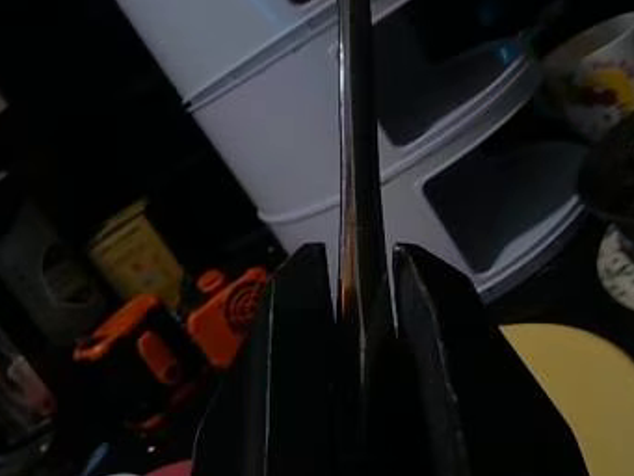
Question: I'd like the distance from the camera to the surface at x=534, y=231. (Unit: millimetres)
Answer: 507

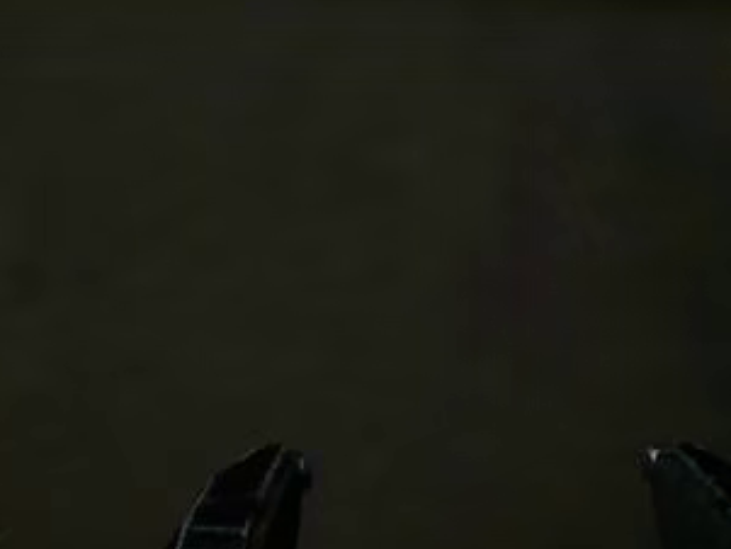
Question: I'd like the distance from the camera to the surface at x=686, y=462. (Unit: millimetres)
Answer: 103

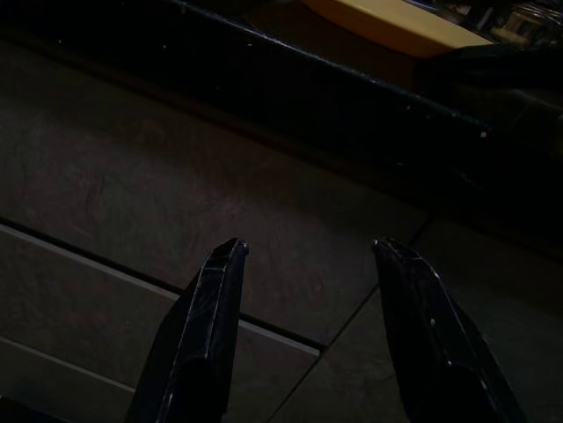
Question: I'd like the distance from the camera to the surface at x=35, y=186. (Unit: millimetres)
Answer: 288

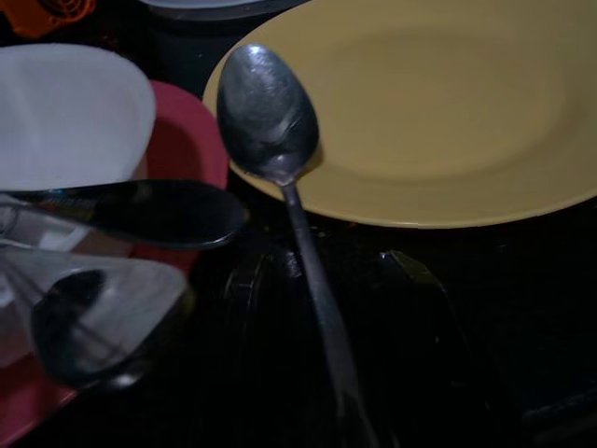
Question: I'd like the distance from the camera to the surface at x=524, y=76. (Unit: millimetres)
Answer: 193

